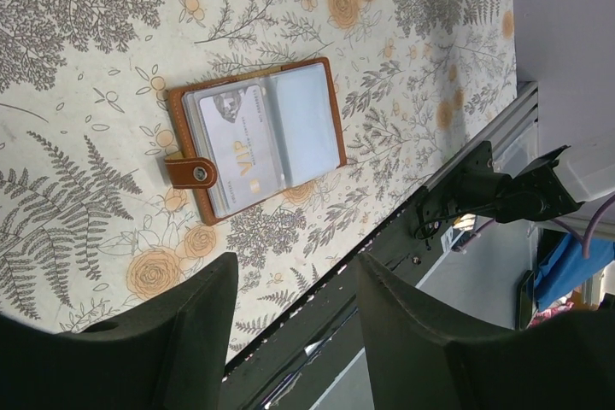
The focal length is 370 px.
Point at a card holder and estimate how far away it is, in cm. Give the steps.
Position in the image: (257, 123)
Edges: (238, 75), (265, 198)
Apparent span = √((265 − 238)² + (198 − 75)²) = 126 px
Actual span ≈ 9.9 cm
Distance from the camera = focal length × actual span ÷ apparent span = 370 × 9.9 ÷ 126 = 29.1 cm
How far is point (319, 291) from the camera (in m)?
0.385
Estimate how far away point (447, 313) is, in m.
0.083
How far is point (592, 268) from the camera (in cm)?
91.3
